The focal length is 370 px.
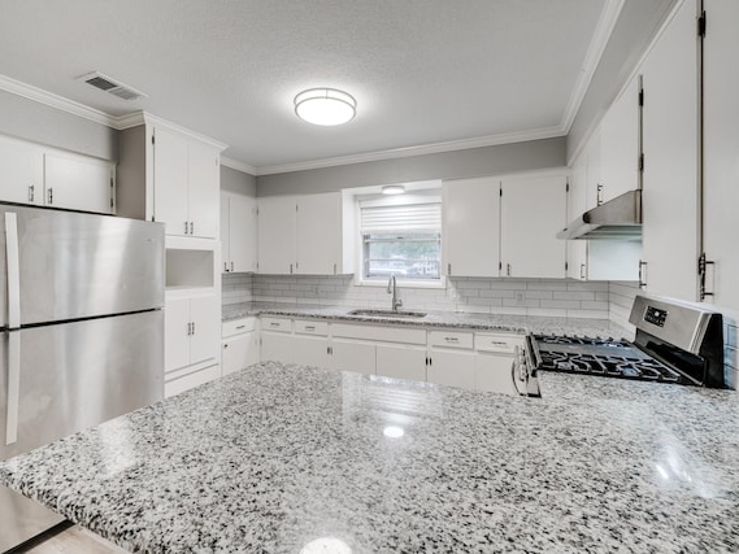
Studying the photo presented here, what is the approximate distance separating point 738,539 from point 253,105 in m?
2.92

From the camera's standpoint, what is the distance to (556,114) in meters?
2.83

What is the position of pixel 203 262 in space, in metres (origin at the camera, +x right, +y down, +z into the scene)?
(-1.47, -0.12, 3.26)

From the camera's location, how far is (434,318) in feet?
10.9

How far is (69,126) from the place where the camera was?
8.18 feet

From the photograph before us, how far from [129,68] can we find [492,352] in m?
3.05

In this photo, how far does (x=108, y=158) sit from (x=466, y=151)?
9.59 ft

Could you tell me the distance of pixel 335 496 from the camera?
69 centimetres

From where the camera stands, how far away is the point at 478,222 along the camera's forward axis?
11.0 ft

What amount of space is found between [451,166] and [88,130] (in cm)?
289

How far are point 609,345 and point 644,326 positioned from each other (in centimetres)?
23

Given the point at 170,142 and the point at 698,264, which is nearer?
the point at 698,264

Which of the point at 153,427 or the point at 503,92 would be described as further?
the point at 503,92

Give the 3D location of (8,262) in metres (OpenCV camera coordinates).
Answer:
(-1.70, -0.07, 1.71)

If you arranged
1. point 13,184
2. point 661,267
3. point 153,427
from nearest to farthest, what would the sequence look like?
point 153,427, point 661,267, point 13,184

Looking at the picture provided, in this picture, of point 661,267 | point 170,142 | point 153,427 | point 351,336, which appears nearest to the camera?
point 153,427

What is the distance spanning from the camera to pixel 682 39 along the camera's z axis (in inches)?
43.6

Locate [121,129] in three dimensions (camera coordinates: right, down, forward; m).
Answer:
(-1.89, -1.13, 2.79)

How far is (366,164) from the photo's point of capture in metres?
3.79

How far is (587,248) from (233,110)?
103 inches

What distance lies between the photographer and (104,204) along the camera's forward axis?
2.75 m

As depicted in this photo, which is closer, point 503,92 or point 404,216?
point 503,92

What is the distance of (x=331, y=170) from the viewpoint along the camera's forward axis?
3.95 m
